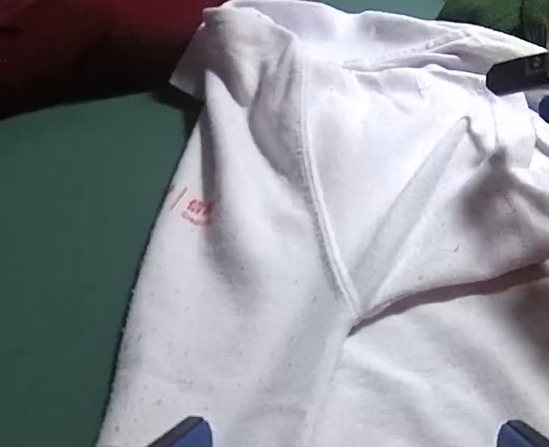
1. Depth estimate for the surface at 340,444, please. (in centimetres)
Around 15.4 cm.
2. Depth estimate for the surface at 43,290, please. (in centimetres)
Around 21.8 cm.
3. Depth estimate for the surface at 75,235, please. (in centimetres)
Around 24.3 cm.
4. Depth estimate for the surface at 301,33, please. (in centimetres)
Around 39.1 cm.
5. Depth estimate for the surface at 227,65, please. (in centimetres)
Around 30.2 cm.
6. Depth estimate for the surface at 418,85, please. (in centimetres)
Around 31.9 cm.
